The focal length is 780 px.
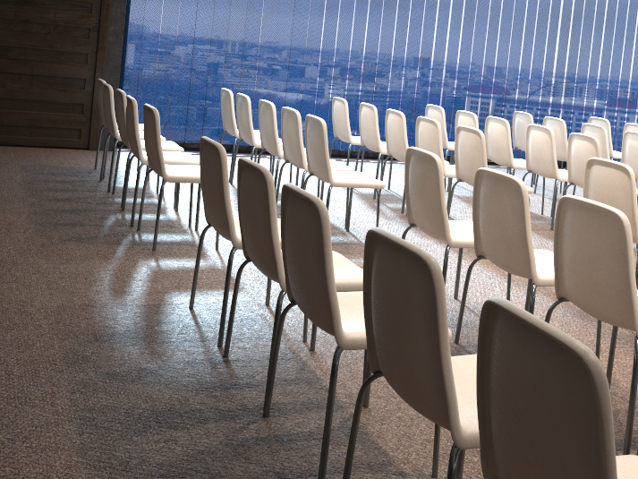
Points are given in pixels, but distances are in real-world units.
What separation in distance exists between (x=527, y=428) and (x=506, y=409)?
0.23 ft

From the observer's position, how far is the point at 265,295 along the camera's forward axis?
4418 mm

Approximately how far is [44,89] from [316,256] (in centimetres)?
679

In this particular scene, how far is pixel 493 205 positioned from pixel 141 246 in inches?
97.1

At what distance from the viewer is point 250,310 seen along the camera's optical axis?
4166 millimetres

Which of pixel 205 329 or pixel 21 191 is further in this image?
pixel 21 191

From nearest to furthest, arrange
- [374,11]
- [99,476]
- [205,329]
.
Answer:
[99,476] → [205,329] → [374,11]

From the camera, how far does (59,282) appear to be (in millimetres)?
4271

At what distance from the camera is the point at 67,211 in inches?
229

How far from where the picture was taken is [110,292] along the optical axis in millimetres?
4206

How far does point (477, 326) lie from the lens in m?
4.30

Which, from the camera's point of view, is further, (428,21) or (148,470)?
(428,21)

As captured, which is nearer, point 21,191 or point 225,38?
point 21,191

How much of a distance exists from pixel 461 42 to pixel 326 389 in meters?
8.02

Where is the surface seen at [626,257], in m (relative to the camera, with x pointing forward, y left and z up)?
(2.91, -1.11, -0.06)

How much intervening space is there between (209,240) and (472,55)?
6.36 metres

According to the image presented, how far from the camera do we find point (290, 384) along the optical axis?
132 inches

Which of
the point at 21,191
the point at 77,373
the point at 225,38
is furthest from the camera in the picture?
the point at 225,38

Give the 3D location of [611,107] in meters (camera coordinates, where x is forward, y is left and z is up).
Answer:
(11.70, -4.42, 1.96)

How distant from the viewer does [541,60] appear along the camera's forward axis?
11030mm

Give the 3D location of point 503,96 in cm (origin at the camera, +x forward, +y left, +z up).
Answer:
(1094, -261, 200)

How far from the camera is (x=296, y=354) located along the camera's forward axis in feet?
12.0

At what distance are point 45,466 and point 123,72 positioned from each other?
6910mm
